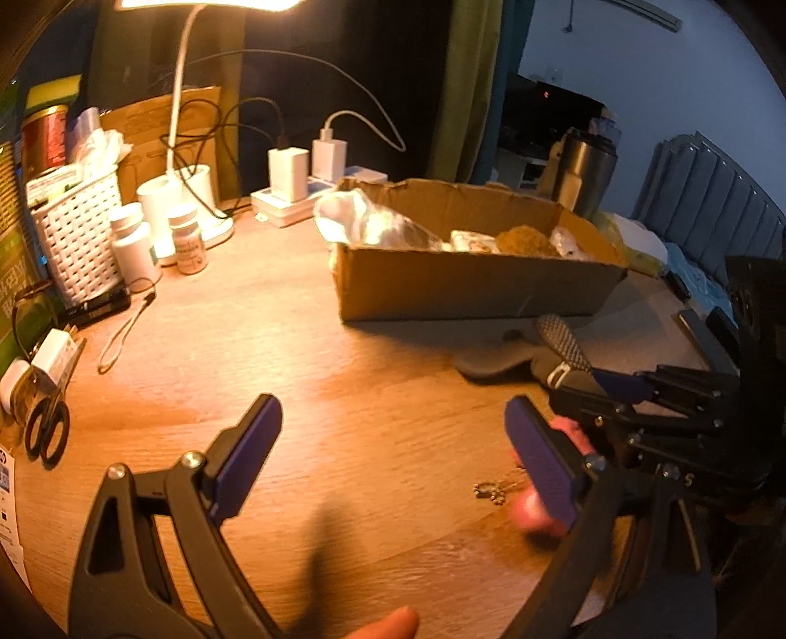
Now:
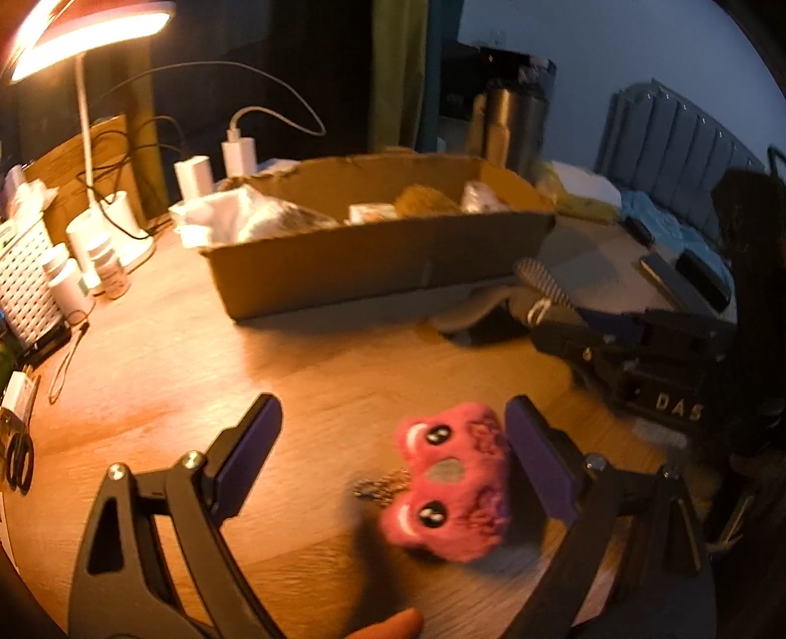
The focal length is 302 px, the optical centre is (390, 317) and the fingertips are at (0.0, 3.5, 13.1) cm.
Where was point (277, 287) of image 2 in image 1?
[392, 296]
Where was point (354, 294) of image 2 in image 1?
[462, 314]
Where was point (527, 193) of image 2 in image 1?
[604, 245]
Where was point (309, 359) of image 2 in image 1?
[426, 368]
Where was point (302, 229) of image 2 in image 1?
[423, 245]
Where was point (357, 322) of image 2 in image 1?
[464, 340]
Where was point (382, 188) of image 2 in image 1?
[480, 218]
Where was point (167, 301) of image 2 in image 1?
[258, 288]
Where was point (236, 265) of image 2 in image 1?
[366, 268]
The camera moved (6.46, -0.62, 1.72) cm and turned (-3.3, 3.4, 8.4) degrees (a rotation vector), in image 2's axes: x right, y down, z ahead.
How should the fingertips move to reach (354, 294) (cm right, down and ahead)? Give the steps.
Match in image 1: (462, 314)
Lens distortion: small
Corrected for the turn = (462, 314) rotated by (3.3, -3.4, -8.4) degrees = (441, 288)
Shift in x = 441 - 354 = 87 px
Pixels from centre = 441 - 390 = 51 px
Depth = (focal length * move right - pixels from centre * move ahead) / shift = (302 * 6.46 - 51 * 1.72) / 87 = (1950.92 - 87.72) / 87 = 1863.2 / 87 = 21.4 cm
Right of the camera = (x - centre x) * depth / focal length = (354 - 390) * 21.4 / 302 = -2.6 cm
Down from the camera = (y - centre y) * depth / focal length = (294 - 317) * 21.4 / 302 = -1.6 cm
From the fingertips = (right, down, depth) - fingertips = (-2.6, -1.6, 21.4) - (0.0, 3.5, 13.1) = (-2.6, -5.1, 8.3) cm
Would the fingertips close on that exact spot? no
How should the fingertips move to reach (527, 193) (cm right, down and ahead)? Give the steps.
Match in image 1: (604, 245)
Lens distortion: too large to triangulate
Depth ~ 23.4 cm
Right of the camera ~ 12.3 cm
Down from the camera ~ -11.2 cm
From the fingertips = (right, down, depth) - fingertips = (12.3, -11.2, 23.4) - (0.0, 3.5, 13.1) = (12.3, -14.7, 10.3) cm
Would the fingertips close on that exact spot? no
